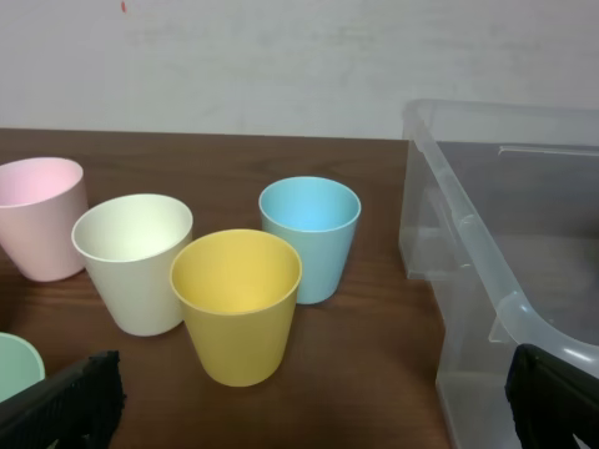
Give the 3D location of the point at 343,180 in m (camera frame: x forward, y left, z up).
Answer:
(0.507, -0.055, 0.055)

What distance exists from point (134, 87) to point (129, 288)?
39.8cm

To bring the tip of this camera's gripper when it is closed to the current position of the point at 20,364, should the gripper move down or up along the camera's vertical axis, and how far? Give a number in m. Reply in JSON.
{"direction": "down", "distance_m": 0.035}

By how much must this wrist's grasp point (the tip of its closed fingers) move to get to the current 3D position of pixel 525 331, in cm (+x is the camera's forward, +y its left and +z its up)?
(5.1, -8.2, -0.5)

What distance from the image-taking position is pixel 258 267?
27.7 centimetres

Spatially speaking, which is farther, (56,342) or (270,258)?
(56,342)

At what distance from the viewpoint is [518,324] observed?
5.86 inches

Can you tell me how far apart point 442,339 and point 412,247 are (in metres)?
0.085

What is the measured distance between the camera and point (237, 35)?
0.525 m

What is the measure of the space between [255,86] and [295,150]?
103 mm

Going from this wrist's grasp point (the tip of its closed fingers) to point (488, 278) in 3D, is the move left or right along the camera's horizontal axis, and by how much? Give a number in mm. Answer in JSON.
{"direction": "right", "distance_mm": 78}

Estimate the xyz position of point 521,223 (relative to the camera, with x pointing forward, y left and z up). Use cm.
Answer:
(40.3, -22.4, 0.1)

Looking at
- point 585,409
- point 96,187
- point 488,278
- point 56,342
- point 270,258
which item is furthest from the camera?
point 96,187

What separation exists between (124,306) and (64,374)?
21.2 cm

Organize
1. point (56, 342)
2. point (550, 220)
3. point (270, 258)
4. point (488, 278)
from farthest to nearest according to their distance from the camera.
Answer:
point (550, 220), point (56, 342), point (270, 258), point (488, 278)

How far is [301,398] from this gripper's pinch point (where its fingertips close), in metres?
0.188

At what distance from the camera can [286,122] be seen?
59.4cm

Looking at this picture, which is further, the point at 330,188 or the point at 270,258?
the point at 330,188

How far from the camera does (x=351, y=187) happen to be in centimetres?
49.3

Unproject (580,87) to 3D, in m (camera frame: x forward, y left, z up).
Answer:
(0.568, -0.404, 0.196)

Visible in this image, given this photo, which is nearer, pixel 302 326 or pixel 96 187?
pixel 302 326

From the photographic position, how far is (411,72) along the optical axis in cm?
55.5

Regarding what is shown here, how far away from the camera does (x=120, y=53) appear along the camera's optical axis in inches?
21.09

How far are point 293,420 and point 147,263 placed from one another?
0.133 meters

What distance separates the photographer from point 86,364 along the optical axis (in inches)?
3.29

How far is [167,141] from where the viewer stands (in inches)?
22.73

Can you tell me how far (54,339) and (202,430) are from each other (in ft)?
0.448
